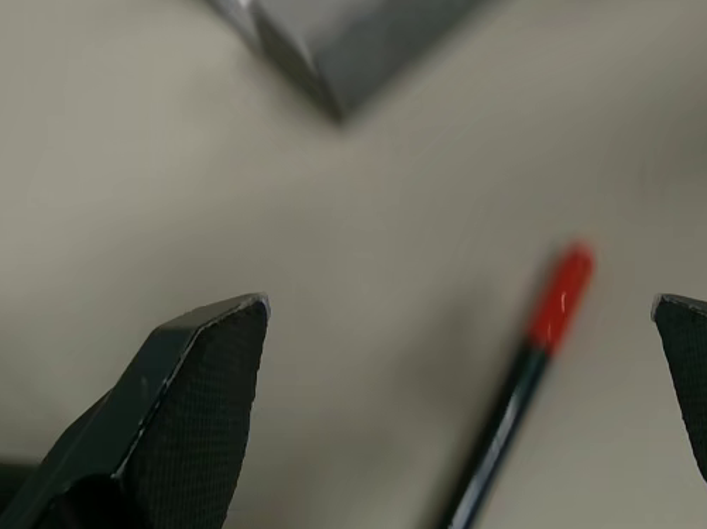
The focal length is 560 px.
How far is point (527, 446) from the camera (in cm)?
17.2
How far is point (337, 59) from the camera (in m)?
0.198
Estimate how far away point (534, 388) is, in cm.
16.8
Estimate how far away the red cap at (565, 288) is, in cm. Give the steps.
Real size ≈ 3.7 cm
Opposite edges: (539, 346), (585, 246)
Size in the image = √((585 - 539)² + (346 - 246)²) = 110 px
Depth = focal length × real size / size in the image = 560 × 3.7 / 110 = 18.8 cm
